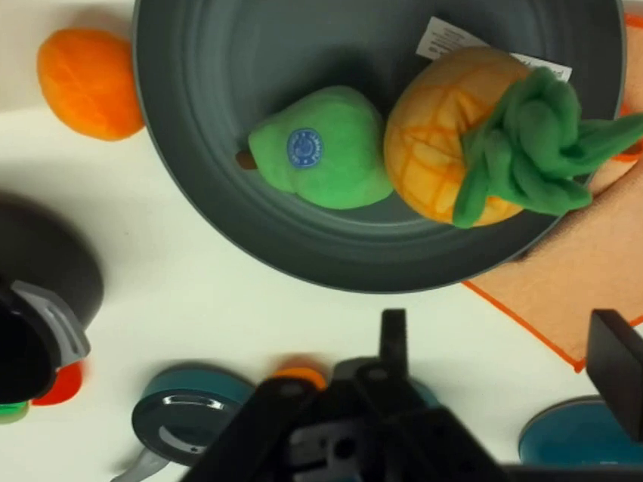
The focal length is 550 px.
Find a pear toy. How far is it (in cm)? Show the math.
Location: (327, 148)
Opposite edges: (301, 99), (345, 209)
Apparent size = √((345 - 301)² + (209 - 99)²) = 118 px
Physical size ≈ 6.0 cm
Depth = focal length × physical size / apparent size = 550 × 6.0 / 118 = 28.0 cm
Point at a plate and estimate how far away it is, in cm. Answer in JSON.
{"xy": [372, 265], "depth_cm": 37.3}
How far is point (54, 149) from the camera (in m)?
0.341
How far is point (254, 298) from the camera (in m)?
0.419
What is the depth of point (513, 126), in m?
0.213
